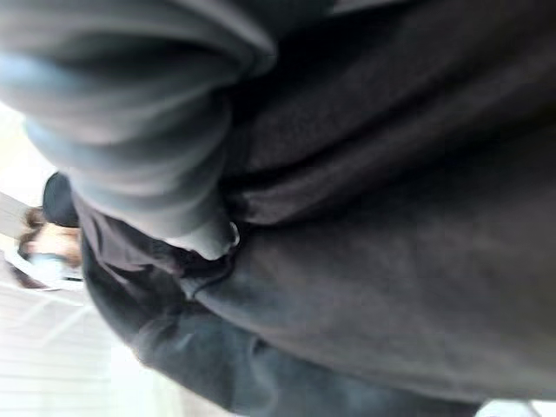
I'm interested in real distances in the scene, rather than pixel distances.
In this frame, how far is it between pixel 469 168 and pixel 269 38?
0.058m

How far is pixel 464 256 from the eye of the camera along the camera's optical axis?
7.2cm

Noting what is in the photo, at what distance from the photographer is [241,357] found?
0.112 meters

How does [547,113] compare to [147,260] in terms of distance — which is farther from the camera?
[147,260]

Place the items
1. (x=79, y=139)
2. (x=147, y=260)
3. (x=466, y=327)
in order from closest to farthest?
(x=79, y=139) < (x=466, y=327) < (x=147, y=260)

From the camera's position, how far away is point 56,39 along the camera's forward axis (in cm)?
3.8

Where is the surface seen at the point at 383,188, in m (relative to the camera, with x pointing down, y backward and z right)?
(-0.010, -0.080, 0.034)

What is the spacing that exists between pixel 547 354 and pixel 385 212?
53 millimetres

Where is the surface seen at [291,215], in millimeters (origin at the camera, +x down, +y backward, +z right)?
(-2, -87, 8)

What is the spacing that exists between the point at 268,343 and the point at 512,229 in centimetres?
8.5

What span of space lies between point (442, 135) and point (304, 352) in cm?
8.1

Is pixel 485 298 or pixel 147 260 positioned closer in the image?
pixel 485 298

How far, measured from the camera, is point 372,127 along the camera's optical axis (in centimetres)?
6.7

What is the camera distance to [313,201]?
8.2 cm

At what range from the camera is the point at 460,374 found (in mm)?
80

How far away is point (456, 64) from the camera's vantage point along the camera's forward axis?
5.7cm

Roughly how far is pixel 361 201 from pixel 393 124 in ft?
0.079

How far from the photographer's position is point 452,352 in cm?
7.8

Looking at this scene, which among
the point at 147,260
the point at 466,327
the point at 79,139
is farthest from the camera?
the point at 147,260

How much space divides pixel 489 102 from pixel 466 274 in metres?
0.042

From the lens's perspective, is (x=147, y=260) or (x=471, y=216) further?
(x=147, y=260)

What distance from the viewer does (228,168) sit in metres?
0.080

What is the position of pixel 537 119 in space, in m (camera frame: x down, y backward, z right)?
(-0.023, -0.062, 0.062)
